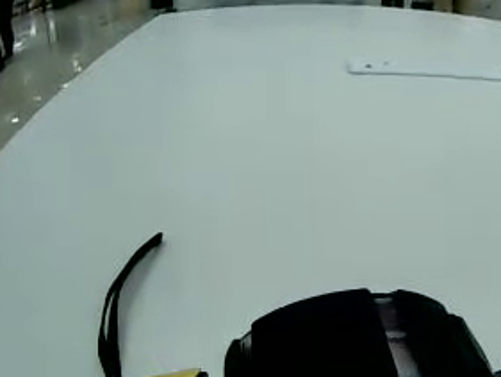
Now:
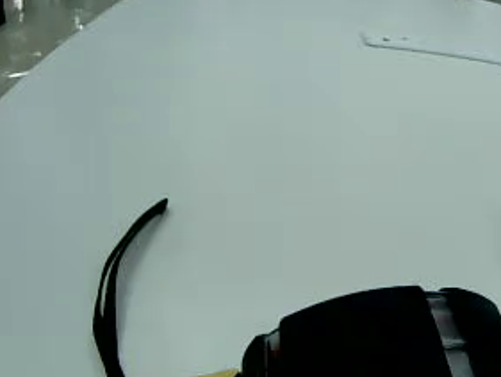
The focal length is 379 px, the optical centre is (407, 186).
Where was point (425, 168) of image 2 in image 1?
[409, 186]
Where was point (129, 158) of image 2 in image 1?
[128, 196]
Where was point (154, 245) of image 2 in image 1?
[152, 275]
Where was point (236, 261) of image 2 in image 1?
[229, 286]
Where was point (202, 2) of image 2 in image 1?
[192, 42]
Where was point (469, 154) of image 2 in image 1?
[454, 168]
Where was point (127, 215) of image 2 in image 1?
[128, 249]
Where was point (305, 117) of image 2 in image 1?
[293, 146]
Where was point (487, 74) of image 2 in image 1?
[473, 88]
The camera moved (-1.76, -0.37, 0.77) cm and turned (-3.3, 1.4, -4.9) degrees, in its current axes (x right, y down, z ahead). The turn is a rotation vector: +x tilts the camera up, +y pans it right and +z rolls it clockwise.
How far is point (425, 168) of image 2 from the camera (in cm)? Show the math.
Same point in image 1: (409, 186)
Lens distortion: small
Corrected for the turn = (409, 186) rotated by (3.3, -1.4, 4.9) degrees = (401, 164)
Shift in x = 401 − 425 = -24 px
Pixels from centre = 401 − 407 = -6 px
Depth = (focal length × move right − pixels from centre × move ahead) ÷ shift = (379 × (-1.76) − (-6) × 0.77) ÷ (-24) = (-667.04 − (-4.62)) ÷ (-24) = -662.42 ÷ (-24) = 27.6 cm
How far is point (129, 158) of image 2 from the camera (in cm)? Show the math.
Same point in image 1: (128, 196)
Lens distortion: too large to triangulate
Estimated depth ≈ 21.4 cm
